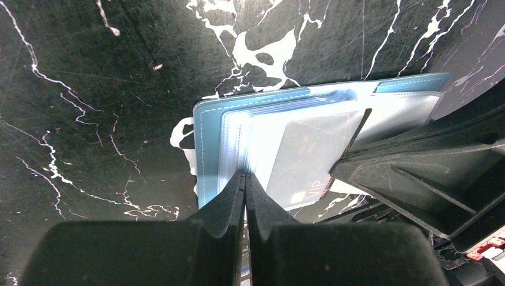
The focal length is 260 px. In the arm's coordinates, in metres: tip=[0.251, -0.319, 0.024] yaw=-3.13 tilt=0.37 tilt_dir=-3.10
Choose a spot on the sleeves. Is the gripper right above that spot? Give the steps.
Sleeves: at (257, 146)
Where the gripper would land: (237, 161)
Offset right in the image ≈ 0.007 m
Offset up in the image ≈ 0.024 m
Image right, in the arm's axes = (cos(yaw), sin(yaw)) = (cos(-3.13), sin(-3.13)) = (-1.000, -0.012)
Image up, in the arm's axes = (-sin(yaw), cos(yaw)) = (0.012, -1.000)
Move = offset right × image right + offset up × image up = 0.007 × (-1.000, -0.012) + 0.024 × (0.012, -1.000) = (-0.007, -0.024) m
New position = tip + move = (0.251, -0.319) + (-0.007, -0.024) = (0.244, -0.343) m
Distance to move = √((-0.007)² + (-0.024)²) = 0.025 m
Lined up (within 0.02 m)? 0.025 ≥ 0.02, so no
